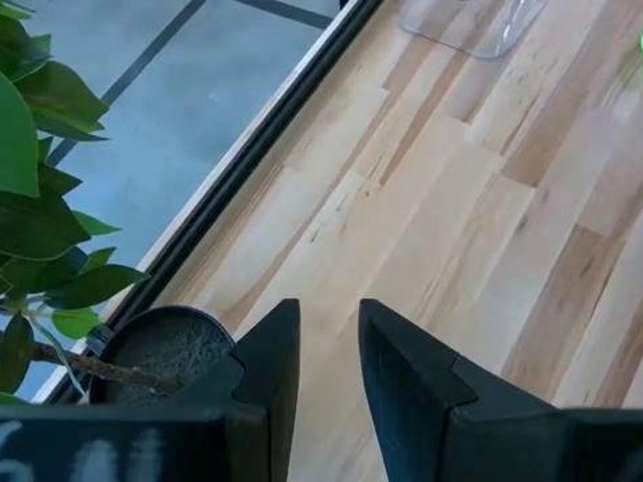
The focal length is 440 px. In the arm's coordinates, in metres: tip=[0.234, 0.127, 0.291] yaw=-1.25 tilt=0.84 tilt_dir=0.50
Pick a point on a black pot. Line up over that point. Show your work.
Black pot: at (153, 351)
Where the gripper would land: (378, 422)
Error right in the image ~ -0.174 m
Error up in the image ~ 0.050 m
Image right, in the arm's axes = (cos(yaw), sin(yaw)) = (cos(-1.25), sin(-1.25)) = (0.315, -0.949)
Image up, in the arm's axes = (-sin(yaw), cos(yaw)) = (0.949, 0.315)
Move = error right * image right + error up * image up = -0.174 * (0.315, -0.949) + 0.050 * (0.949, 0.315) = (-0.007, 0.181) m
Target = tip + move = (0.234, 0.127) + (-0.007, 0.181) = (0.227, 0.308) m
Length of the move = sqrt((-0.007)**2 + 0.181**2) = 0.181 m
Lined up already (within 0.02 m)? 0.181 >= 0.02, so no
